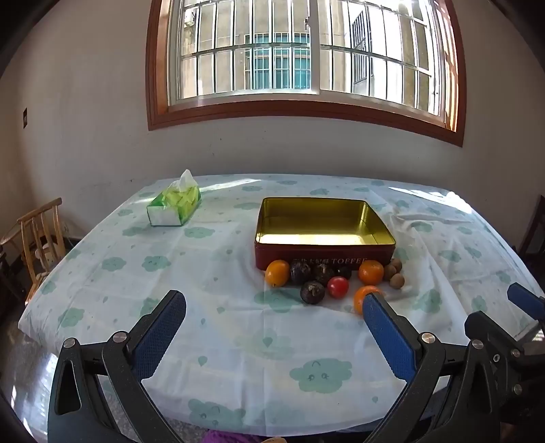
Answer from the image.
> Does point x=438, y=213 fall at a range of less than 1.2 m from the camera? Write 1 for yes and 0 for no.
1
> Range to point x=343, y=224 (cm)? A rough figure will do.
45 cm
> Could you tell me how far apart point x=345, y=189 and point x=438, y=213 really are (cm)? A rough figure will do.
33 cm
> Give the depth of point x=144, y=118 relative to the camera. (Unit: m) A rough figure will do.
0.75 m
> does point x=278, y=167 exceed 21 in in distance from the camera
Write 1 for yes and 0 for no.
1
